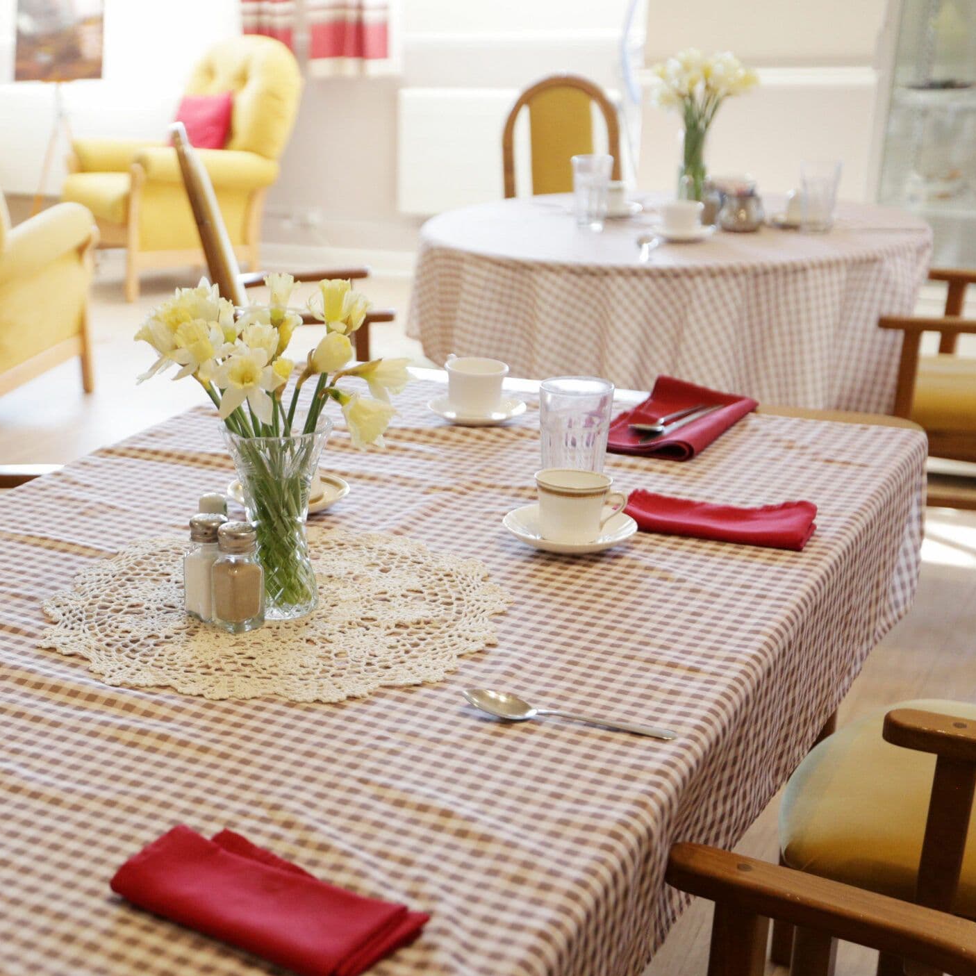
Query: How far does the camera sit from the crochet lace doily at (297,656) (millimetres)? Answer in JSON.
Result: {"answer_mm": 1932}
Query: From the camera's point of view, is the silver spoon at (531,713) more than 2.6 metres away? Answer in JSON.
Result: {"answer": false}
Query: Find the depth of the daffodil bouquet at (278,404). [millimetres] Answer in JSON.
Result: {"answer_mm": 1991}
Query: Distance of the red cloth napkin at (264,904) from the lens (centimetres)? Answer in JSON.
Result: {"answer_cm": 154.3}
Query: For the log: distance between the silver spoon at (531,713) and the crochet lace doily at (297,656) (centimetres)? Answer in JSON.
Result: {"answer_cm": 22.7}
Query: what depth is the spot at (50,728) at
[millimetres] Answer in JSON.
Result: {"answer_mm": 1822}
